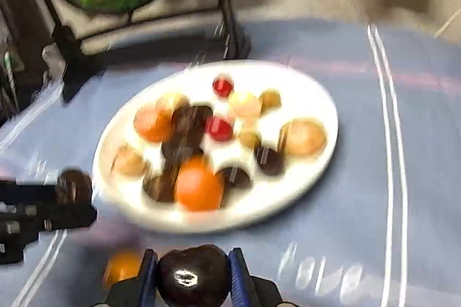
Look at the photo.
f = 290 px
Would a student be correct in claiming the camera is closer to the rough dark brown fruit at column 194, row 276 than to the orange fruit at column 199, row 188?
Yes
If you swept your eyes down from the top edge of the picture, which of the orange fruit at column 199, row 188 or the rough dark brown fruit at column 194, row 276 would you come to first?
The orange fruit
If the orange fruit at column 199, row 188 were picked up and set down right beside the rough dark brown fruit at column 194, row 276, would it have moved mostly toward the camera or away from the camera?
Toward the camera
